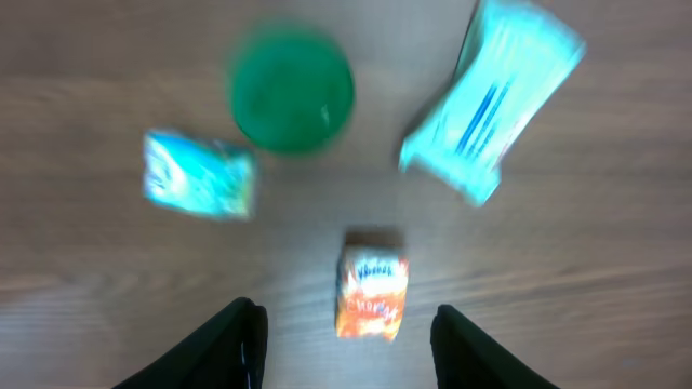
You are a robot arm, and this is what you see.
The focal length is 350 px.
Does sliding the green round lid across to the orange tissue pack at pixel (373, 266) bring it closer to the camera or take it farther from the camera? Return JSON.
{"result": "farther"}
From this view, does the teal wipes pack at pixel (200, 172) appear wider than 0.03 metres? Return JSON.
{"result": true}
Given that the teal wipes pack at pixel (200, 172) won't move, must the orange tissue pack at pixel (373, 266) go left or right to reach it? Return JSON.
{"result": "left"}
